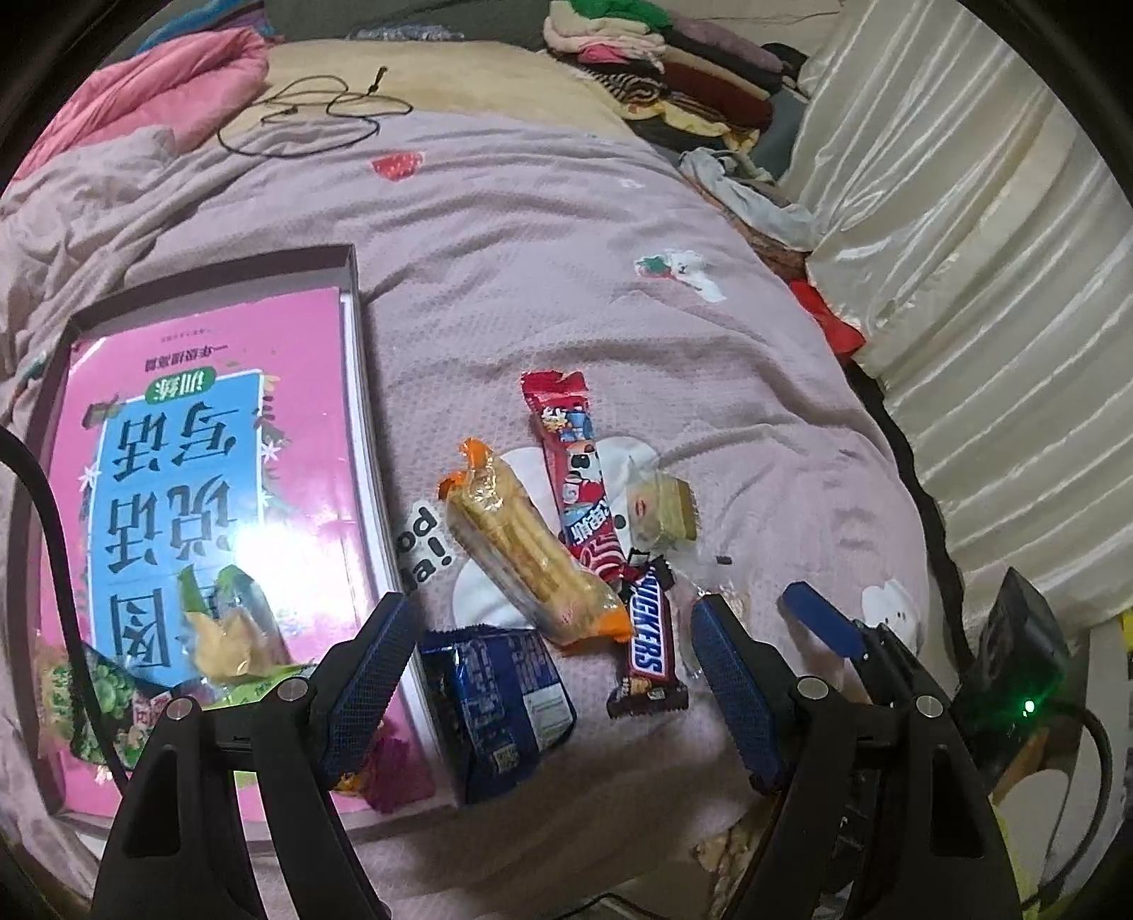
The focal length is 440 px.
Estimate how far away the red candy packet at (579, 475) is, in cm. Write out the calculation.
Real span: about 2.4 cm
Endpoints: (552, 483), (600, 470)
Span in pixels = sqrt((600 - 552)^2 + (483 - 470)^2) = 50 px
Depth = focal length * real span / span in pixels = 440 * 2.4 / 50 = 21.1 cm
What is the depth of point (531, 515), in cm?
18.0
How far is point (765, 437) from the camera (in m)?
0.306
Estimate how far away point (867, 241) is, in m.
1.021
